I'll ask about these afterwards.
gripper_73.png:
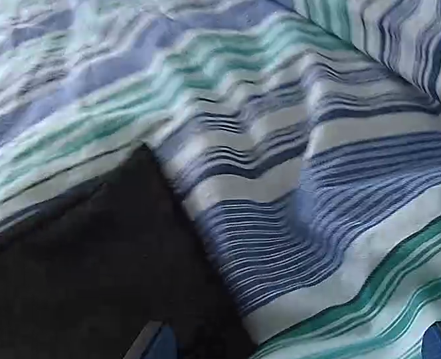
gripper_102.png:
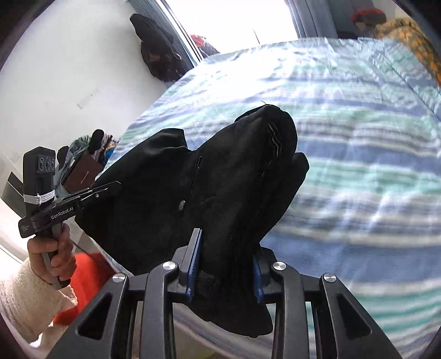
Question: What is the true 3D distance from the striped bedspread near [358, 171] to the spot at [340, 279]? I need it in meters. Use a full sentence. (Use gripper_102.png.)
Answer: Between the striped bedspread near [358, 171] and the spot at [340, 279], the distance is 0.177 m.

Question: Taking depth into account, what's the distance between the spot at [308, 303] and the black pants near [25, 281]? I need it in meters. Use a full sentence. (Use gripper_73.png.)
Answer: Measured in 3D, the distance from the spot at [308, 303] to the black pants near [25, 281] is 0.145 m.

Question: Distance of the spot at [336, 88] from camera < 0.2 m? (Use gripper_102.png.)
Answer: no

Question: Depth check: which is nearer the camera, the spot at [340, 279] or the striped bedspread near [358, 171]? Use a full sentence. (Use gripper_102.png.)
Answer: Of the striped bedspread near [358, 171] and the spot at [340, 279], the one nearer the lens is the spot at [340, 279].

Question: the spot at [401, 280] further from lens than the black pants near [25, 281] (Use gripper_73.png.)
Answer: no

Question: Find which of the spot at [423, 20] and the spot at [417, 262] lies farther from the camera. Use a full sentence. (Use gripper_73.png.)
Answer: Between the spot at [423, 20] and the spot at [417, 262], the one lying at greater depth is the spot at [423, 20].

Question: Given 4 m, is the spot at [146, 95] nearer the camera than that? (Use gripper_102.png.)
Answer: yes

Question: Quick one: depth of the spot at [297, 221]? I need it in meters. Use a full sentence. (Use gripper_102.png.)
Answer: The spot at [297, 221] appears at a camera distance of 0.208 m.

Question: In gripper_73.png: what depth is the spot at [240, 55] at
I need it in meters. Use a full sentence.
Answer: The distance between the lens and the spot at [240, 55] is 0.257 m.

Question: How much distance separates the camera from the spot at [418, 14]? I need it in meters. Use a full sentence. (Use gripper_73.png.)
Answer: The picture puts the spot at [418, 14] at a depth of 0.193 m.

